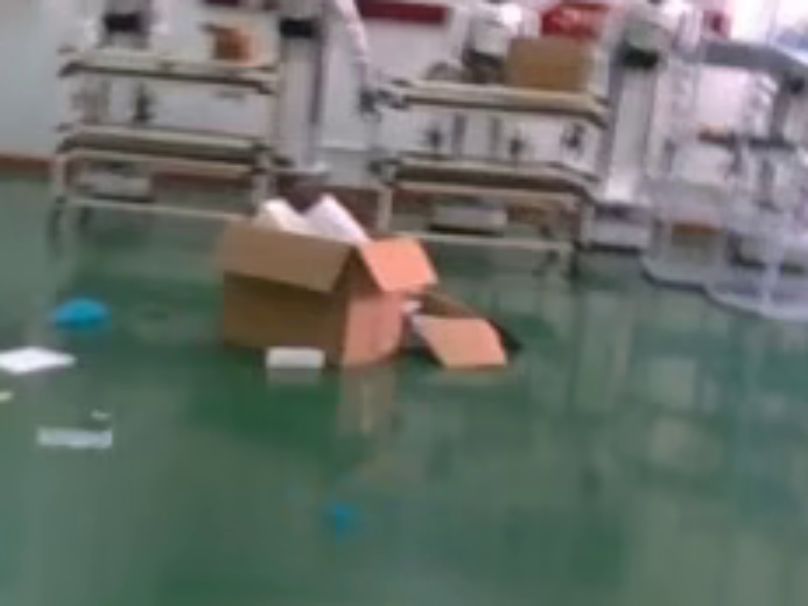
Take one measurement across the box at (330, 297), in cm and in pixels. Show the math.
Real size ≈ 59.9 cm
Endpoints: (221, 285), (405, 306)
Size in the image = sqrt((405 - 221)^2 + (306 - 285)^2) = 185 px
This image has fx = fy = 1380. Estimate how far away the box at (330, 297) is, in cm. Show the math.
Distance = focal length * real size / size in the image = 1380 * 59.9 / 185 = 446.8 cm
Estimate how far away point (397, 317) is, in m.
4.489
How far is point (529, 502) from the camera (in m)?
3.434
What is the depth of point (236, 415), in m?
3.896
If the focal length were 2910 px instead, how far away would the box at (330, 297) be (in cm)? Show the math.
Distance = focal length * real size / size in the image = 2910 * 59.9 / 185 = 942.2 cm
